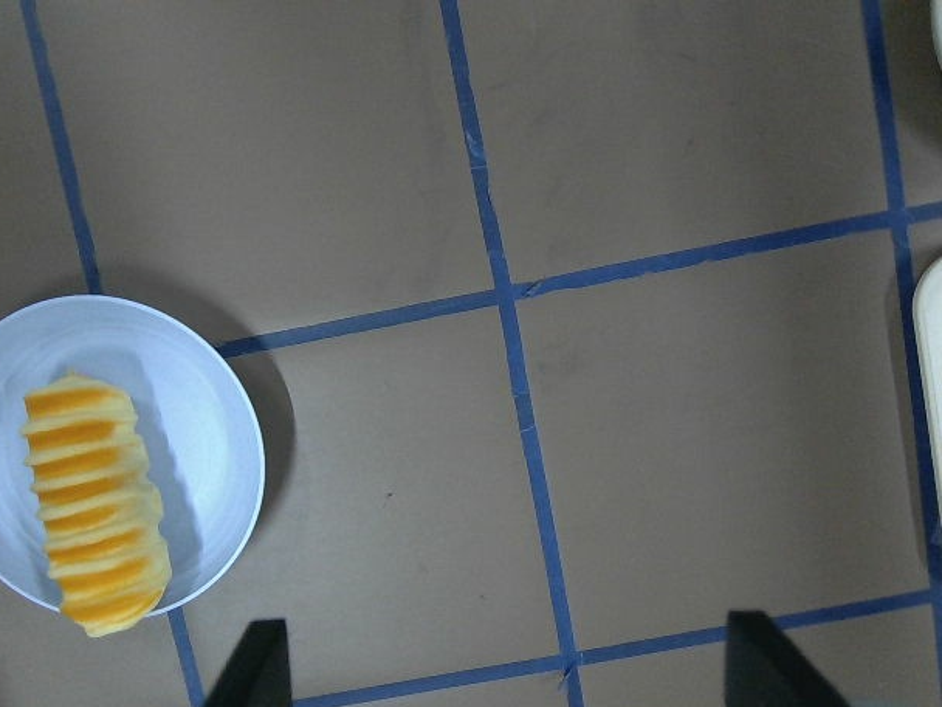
Query: The plate at (195,425): how far in front of the fingers, along the direction the hand points?
Result: 291 mm
Query: Should the jaws be shifted right to match up with the plate at (195,425)?
Result: no
